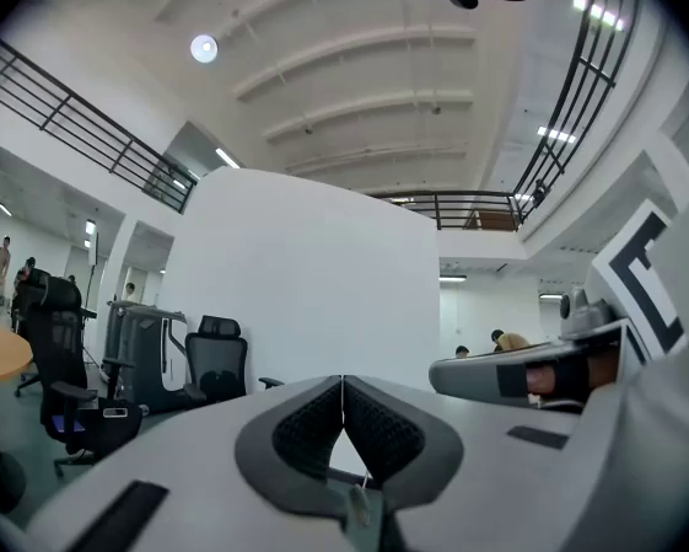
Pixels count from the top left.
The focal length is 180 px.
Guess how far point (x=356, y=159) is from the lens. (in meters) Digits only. 5.1
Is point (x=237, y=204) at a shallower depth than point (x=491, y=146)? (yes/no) Yes
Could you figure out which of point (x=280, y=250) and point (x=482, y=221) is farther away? point (x=482, y=221)
